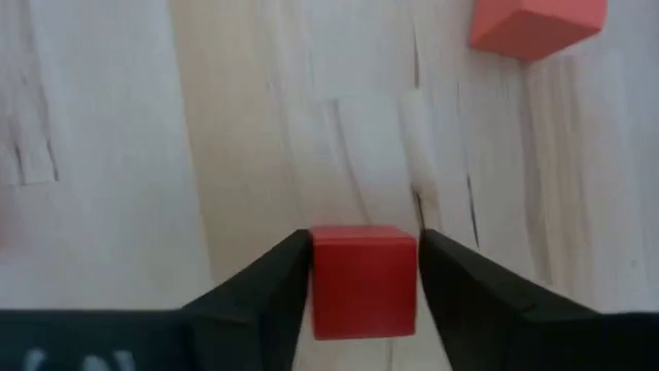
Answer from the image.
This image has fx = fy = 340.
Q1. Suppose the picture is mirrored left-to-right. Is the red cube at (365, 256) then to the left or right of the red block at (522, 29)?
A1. right

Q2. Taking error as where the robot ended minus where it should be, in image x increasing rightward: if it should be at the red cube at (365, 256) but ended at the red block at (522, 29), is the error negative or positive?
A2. positive

